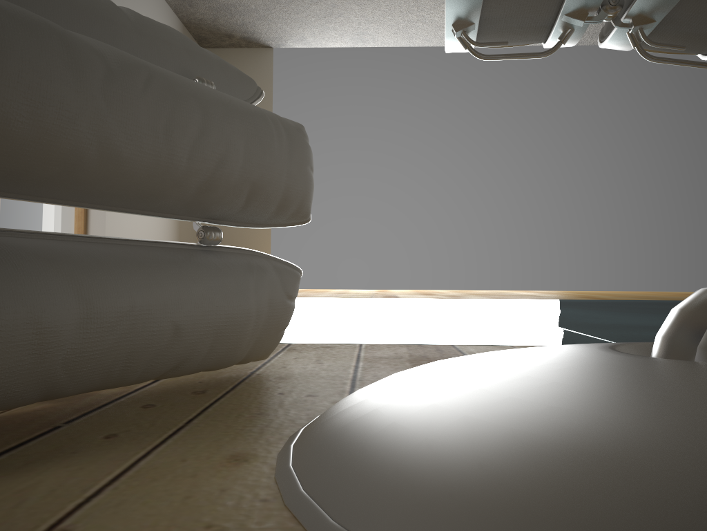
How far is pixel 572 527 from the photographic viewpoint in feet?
0.69

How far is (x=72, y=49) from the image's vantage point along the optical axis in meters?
0.42

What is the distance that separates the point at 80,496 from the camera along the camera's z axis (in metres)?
0.31

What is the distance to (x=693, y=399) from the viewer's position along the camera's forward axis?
0.93ft

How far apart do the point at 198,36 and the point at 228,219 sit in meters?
5.85

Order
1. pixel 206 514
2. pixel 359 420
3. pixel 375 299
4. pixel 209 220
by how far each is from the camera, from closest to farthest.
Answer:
pixel 206 514, pixel 359 420, pixel 209 220, pixel 375 299

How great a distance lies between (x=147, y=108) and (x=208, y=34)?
591cm

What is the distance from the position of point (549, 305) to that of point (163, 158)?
91.8 inches

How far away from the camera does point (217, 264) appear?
0.62 metres

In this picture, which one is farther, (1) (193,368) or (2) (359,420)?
(1) (193,368)

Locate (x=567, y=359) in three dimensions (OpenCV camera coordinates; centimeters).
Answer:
(13, 7, 38)

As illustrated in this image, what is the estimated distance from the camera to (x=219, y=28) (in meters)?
5.76

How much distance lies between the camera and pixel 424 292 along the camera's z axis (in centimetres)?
513

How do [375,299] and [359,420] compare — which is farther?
[375,299]

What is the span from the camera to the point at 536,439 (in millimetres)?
263

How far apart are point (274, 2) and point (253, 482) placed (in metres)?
5.38

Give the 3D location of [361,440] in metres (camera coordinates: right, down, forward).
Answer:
(0.00, 0.10, 0.32)

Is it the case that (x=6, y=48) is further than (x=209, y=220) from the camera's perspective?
No

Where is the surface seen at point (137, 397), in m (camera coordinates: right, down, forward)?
(-0.20, 0.14, 0.57)

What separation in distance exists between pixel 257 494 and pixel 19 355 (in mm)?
201

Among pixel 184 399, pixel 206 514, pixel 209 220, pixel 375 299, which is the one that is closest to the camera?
pixel 206 514

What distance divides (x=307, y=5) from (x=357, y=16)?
49 centimetres

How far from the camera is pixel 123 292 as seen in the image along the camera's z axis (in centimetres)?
49
